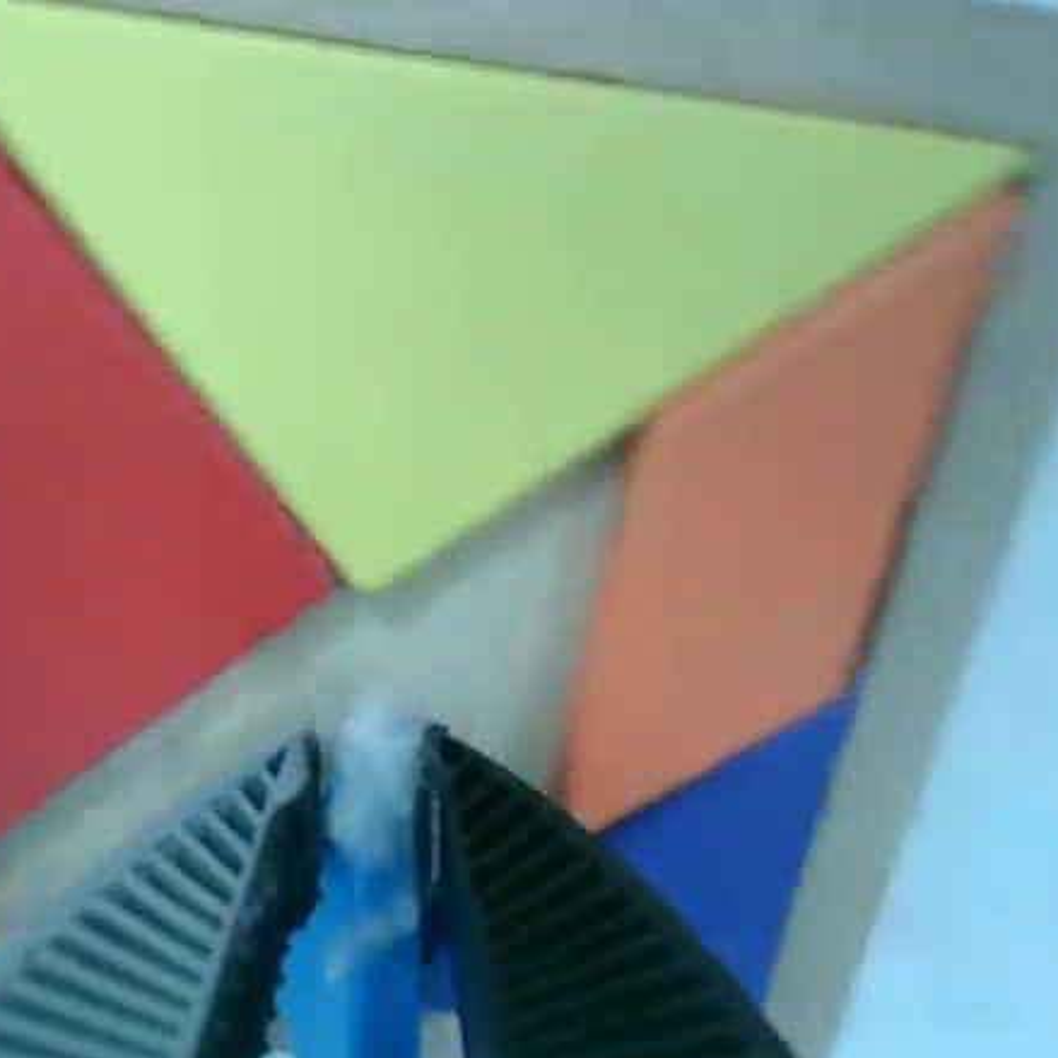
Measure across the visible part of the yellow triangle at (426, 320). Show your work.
True size ≈ 4.8 cm
Edges: (388, 579), (464, 66)
Size in pixels = √((464 − 388)² + (579 − 66)²) = 519 px
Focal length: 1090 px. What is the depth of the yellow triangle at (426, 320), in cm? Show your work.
Depth = focal length × true size ÷ size in pixels = 1090 × 4.8 ÷ 519 = 10.1 cm
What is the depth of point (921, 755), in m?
0.115
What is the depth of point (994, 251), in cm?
9.6
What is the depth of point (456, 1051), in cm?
13.7
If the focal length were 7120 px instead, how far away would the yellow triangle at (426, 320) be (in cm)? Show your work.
Depth = focal length × true size ÷ size in pixels = 7120 × 4.8 ÷ 519 = 65.8 cm
